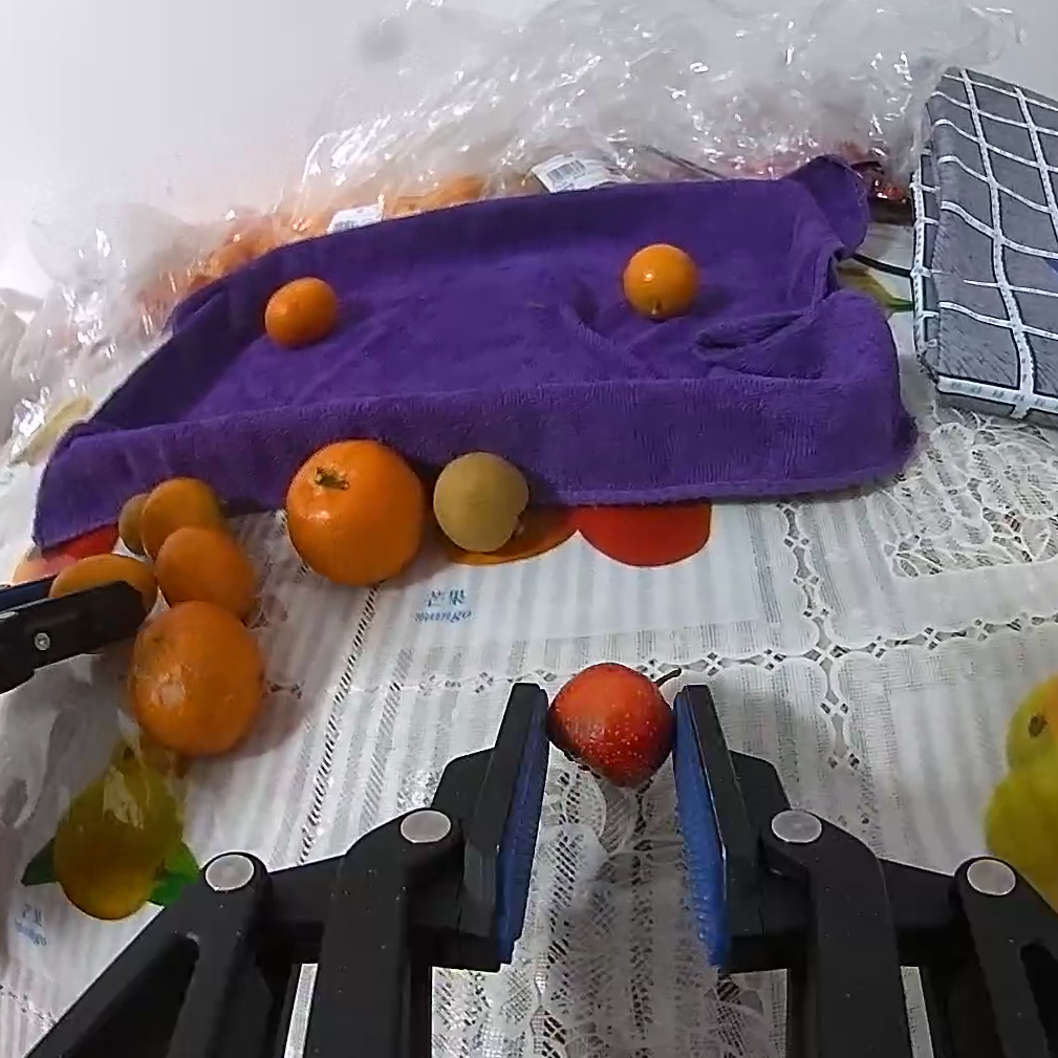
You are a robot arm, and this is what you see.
Q1. Now determine: the small red fruit seen at column 611, row 736 or the fruit-print tablecloth seen at column 966, row 624, which is farther from the camera?
A1. fruit-print tablecloth

Q2. Can the hand, opened 0.3 inches, get around the small red fruit seen at column 611, row 736?
A2. no

